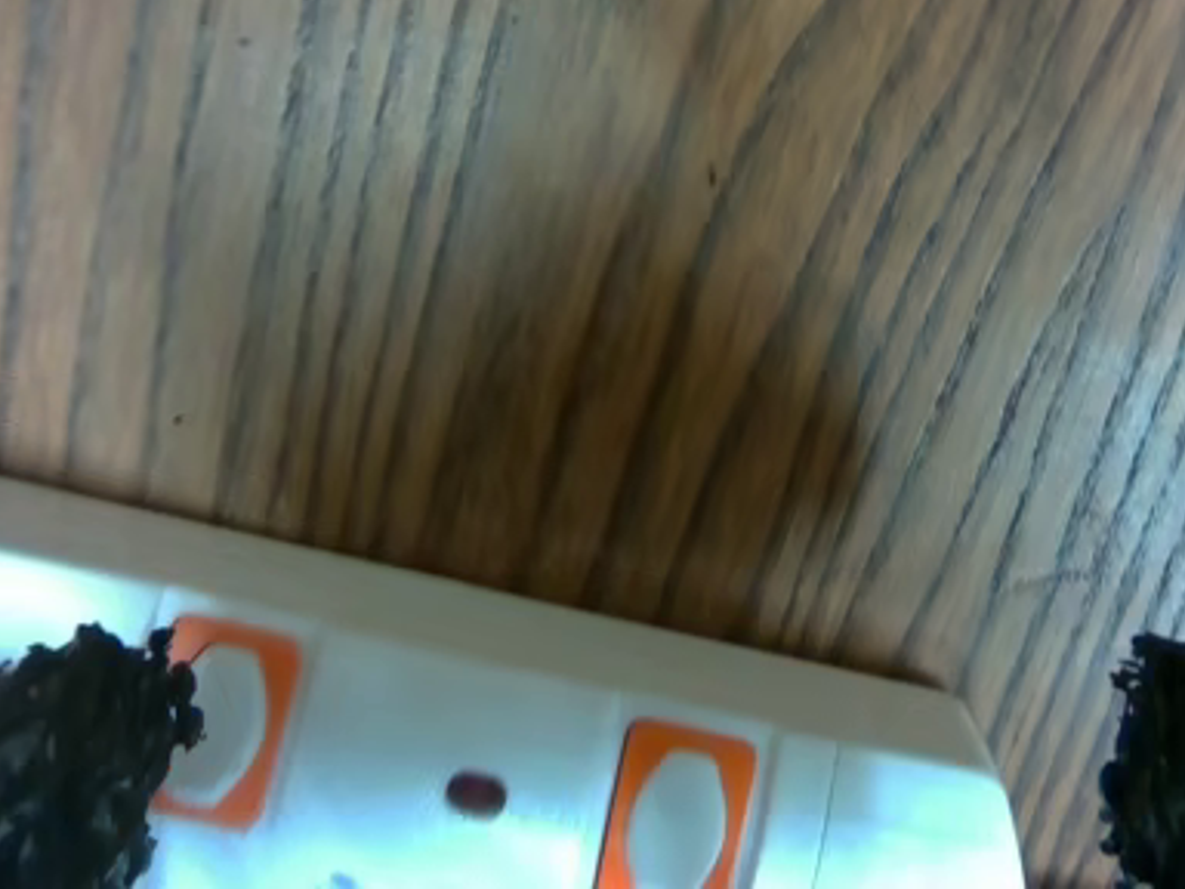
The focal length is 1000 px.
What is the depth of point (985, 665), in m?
0.136
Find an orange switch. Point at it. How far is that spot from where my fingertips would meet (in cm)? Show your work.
Where the fingertips would meet: at (650, 696), depth ~ 9.5 cm
Orange switch: at (683, 782), depth ~ 11.5 cm
Ahead = object depth - fingertip depth = 11.5 - 9.5 = 2.0 cm
Right of the fingertips ~ 0.4 cm
Down from the fingertips ~ 1.7 cm
Straight-line distance = sqrt(ahead**2 + right**2 + down**2) = sqrt(2.0**2 + 0.4**2 + 1.7**2) = 2.7 cm
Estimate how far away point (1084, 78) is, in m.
0.121
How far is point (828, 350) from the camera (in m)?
0.128
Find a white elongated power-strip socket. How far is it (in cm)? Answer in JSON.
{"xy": [470, 736], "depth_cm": 11.4}
